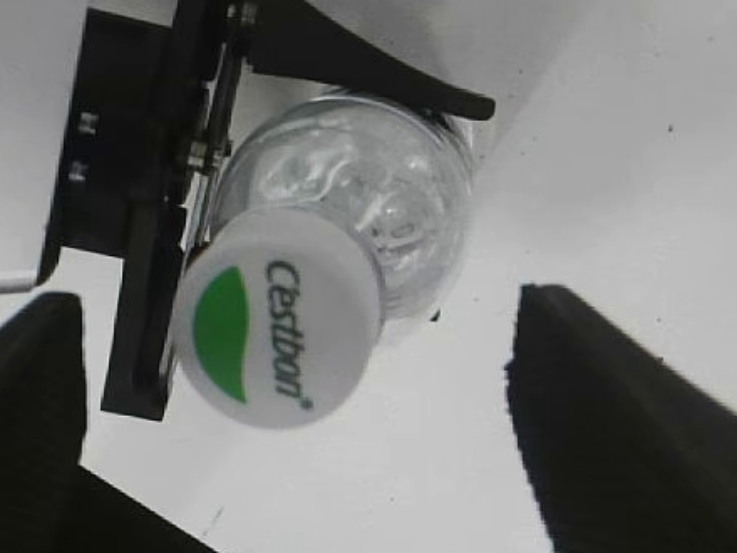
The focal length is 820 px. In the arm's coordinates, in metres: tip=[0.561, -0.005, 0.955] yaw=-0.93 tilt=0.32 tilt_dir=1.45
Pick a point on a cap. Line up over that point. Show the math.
Cap: pixel (268, 337)
Spot straight below the gripper: (301, 350)
Gap right in the image ≈ -0.005 m
Gap up in the image ≈ 0.002 m
Image right, in the arm's axes = (cos(yaw), sin(yaw)) = (cos(-0.93), sin(-0.93)) = (0.598, -0.802)
Image up, in the arm's axes = (-sin(yaw), cos(yaw)) = (0.802, 0.598)
Move = gap right · image right + gap up · image up = -0.005 · (0.598, -0.802) + 0.002 · (0.802, 0.598) = (-0.001, 0.005) m
Target = tip + move = (0.561, -0.005) + (-0.001, 0.005) = (0.560, 0.000) m
Distance to move = √((-0.001)² + 0.005²) = 0.005 m
Lined up to begin with (within 0.02 m)? 0.005 < 0.02, so yes
